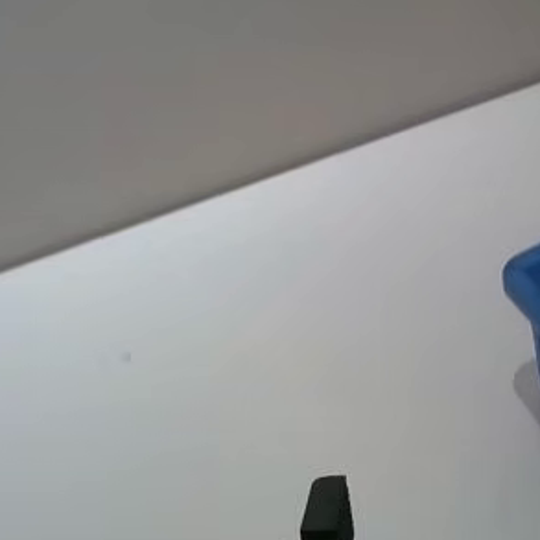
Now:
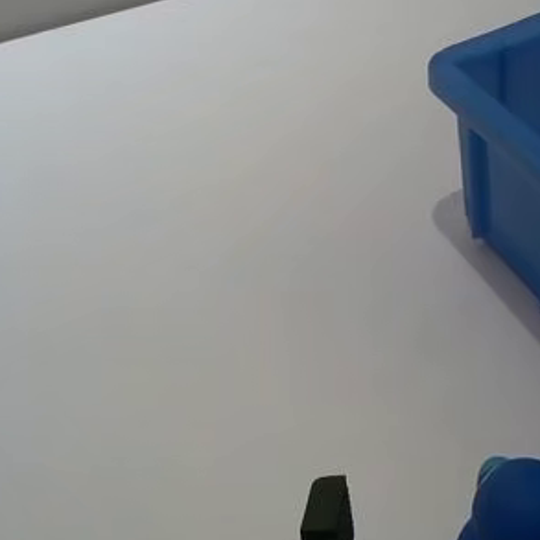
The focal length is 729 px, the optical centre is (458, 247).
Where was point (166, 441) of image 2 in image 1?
out of view
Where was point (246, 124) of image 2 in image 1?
[353, 294]
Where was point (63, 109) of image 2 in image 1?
[204, 281]
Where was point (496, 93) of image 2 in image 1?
out of view
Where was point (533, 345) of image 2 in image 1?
out of view
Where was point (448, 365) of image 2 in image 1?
[525, 529]
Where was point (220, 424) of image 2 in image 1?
out of view
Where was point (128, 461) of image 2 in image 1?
out of view
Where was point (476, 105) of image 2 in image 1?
out of view
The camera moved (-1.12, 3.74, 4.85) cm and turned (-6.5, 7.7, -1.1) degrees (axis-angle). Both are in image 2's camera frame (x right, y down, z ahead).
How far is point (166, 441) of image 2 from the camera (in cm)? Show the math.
In image 1: out of view, so can't triangulate
Depth by eye ≈ 22.6 cm
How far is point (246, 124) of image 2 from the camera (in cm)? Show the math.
In image 1: (353, 294)
Lens distortion: small
Without the rotation = (353, 294) rotated by (6.5, -7.7, 1.1) degrees = (250, 208)
Parallax in y = 208 − 124 = 84 px
Pixels from centre = 208 − 247 = -39 px
Depth = (focal length × move down − pixels from centre × move ahead) ÷ parallax = (729 × 3.74 − (-39) × 4.85) ÷ 84 = (2726.46 − (-189.15)) ÷ 84 = 2915.61 ÷ 84 = 34.7 cm
